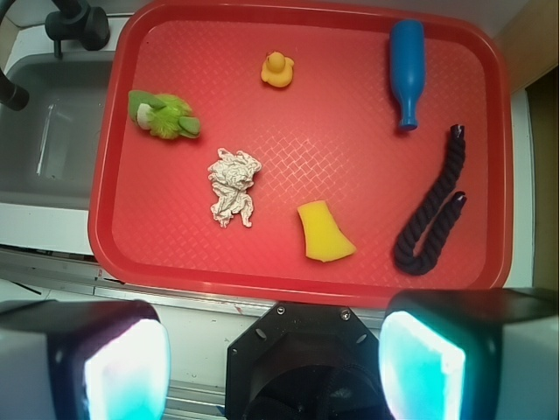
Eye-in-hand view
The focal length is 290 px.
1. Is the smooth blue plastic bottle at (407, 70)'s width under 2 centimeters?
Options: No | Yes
No
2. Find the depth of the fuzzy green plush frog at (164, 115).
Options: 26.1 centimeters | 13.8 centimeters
26.1 centimeters
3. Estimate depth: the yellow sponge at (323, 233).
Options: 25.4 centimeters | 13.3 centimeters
25.4 centimeters
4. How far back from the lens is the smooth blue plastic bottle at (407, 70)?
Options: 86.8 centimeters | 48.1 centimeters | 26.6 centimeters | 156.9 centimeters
26.6 centimeters
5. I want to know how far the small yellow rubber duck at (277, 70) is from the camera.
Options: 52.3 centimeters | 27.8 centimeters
27.8 centimeters
